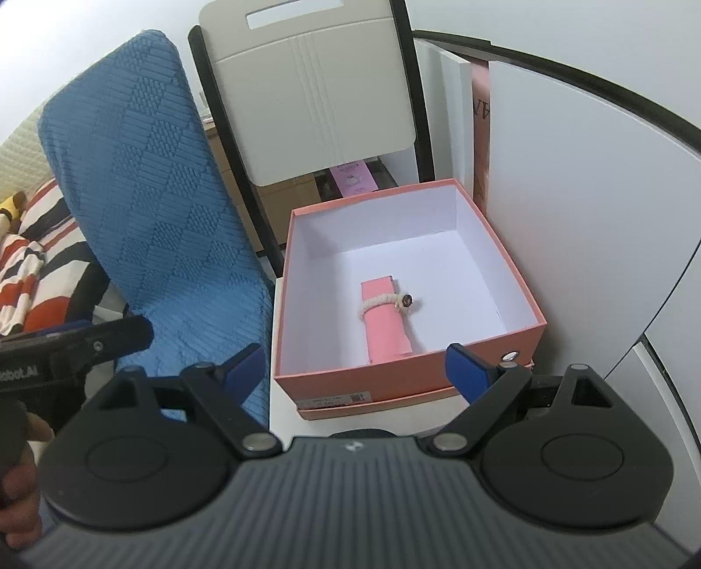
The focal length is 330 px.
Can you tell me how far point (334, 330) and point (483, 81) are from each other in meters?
0.463

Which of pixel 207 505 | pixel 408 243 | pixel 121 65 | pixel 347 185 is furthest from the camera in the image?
pixel 347 185

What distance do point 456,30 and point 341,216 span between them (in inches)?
15.41

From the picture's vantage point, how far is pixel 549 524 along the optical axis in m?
0.033

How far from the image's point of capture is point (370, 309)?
488 mm

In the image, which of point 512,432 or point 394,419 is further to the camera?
point 394,419

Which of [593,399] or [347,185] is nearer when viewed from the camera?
[593,399]

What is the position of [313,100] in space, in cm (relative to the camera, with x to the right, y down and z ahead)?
(-6.6, -27.2, 44.3)

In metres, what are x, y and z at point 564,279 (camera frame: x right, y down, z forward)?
(0.304, -0.001, 0.411)

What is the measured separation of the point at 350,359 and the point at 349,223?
245mm

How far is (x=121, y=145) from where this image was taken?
1.396 ft

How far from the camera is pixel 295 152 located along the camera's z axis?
0.497 meters

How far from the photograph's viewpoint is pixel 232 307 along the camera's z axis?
0.581m

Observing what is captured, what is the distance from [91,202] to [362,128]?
0.515m

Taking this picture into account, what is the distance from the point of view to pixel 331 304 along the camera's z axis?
0.543 m

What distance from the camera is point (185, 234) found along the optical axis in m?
0.539

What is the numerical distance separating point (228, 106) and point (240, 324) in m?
0.369

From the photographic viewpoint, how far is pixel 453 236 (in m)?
0.610

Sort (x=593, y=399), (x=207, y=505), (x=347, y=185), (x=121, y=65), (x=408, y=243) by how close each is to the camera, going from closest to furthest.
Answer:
(x=207, y=505) < (x=593, y=399) < (x=121, y=65) < (x=408, y=243) < (x=347, y=185)

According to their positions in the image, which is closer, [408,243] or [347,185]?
[408,243]

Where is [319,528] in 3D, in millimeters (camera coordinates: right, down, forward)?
(-5, 36, 37)

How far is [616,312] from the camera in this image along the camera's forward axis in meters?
0.317

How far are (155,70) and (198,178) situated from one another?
0.690ft
